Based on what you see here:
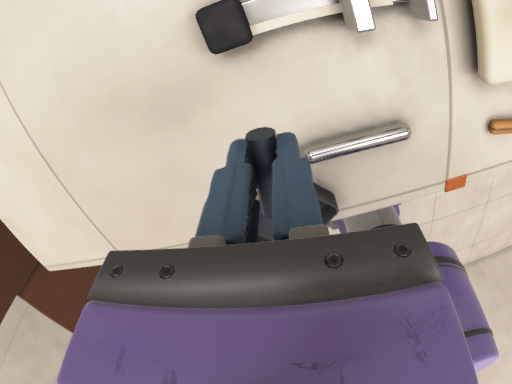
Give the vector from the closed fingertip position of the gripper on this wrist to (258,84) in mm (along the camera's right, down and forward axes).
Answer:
(-3, -97, 122)

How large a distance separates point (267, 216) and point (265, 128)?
5.4cm

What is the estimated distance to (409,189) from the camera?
350 mm

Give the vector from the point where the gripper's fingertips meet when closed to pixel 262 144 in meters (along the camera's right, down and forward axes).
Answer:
(-0.003, -0.003, -0.022)

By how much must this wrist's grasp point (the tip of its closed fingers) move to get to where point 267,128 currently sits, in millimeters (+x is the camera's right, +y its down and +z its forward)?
(0, -13, -14)

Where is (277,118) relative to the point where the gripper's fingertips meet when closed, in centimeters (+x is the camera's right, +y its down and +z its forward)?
(1.9, -6.5, 14.6)

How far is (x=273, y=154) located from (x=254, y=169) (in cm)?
1.4

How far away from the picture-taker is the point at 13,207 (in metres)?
0.42

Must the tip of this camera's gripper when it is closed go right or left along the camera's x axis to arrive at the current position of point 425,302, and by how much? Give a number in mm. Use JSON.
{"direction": "right", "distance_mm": 29}

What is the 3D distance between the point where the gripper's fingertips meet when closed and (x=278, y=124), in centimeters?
16.3

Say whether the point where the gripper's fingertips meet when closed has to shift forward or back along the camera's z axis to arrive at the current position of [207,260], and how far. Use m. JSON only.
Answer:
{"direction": "back", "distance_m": 0.085}

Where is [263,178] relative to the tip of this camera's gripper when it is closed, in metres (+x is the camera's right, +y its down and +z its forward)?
(-0.002, 0.013, -0.009)

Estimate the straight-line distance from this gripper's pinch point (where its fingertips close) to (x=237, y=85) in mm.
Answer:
159

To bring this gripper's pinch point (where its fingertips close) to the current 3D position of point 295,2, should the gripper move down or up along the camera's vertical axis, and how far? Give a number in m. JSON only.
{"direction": "up", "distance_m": 0.160}

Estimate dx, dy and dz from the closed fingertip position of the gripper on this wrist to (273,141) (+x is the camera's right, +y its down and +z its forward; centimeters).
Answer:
(0.3, -0.5, -2.0)

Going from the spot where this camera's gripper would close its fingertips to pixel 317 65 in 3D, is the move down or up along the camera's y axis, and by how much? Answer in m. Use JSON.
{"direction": "up", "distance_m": 0.115}

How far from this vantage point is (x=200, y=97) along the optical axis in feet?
0.94

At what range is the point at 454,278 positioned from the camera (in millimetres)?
370

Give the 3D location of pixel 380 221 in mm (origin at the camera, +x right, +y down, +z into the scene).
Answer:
(318, 75, 625)

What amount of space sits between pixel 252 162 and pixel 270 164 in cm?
1.0
